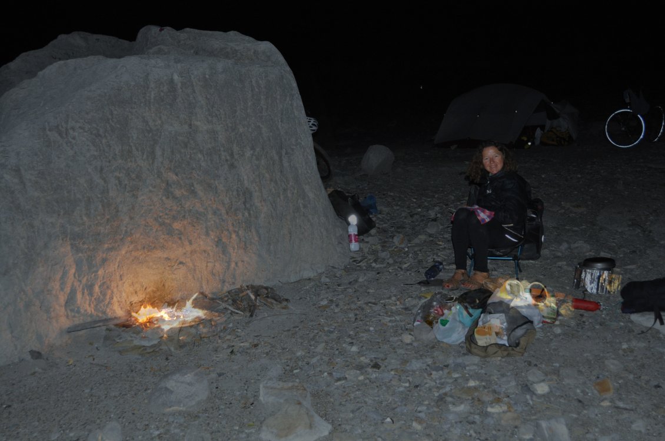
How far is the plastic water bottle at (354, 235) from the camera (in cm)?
529.3
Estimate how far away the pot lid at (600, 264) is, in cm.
410.2
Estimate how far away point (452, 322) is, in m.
3.619
